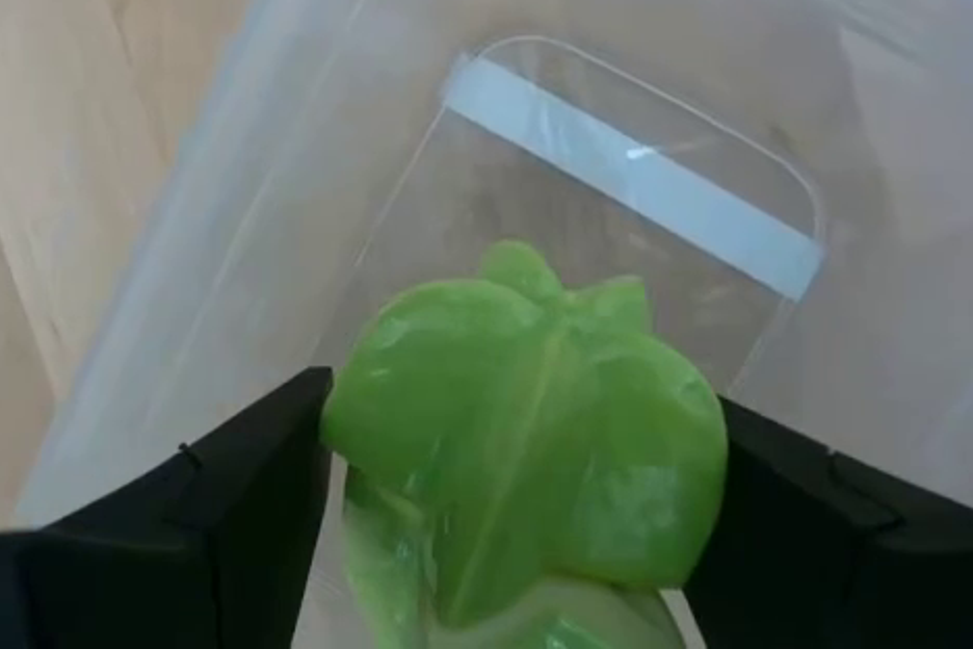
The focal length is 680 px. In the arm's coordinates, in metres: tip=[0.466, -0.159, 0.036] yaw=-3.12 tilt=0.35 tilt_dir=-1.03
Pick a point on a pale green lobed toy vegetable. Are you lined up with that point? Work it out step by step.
Pale green lobed toy vegetable: at (527, 452)
Where the gripper would land: (479, 393)
Error right in the image ≈ 0.008 m
Error up in the image ≈ 0.001 m
Image right, in the arm's axes = (cos(yaw), sin(yaw)) = (cos(-3.12), sin(-3.12)) = (-1.000, -0.022)
Image up, in the arm's axes = (-sin(yaw), cos(yaw)) = (0.022, -1.000)
Move = error right × image right + error up × image up = 0.008 × (-1.000, -0.022) + 0.001 × (0.022, -1.000) = (-0.008, -0.001) m
New position = tip + move = (0.466, -0.159) + (-0.008, -0.001) = (0.458, -0.160) m
Length of the move = √((-0.008)² + (-0.001)²) = 0.008 m
Lined up (within 0.02 m)? 0.008 < 0.02, so yes
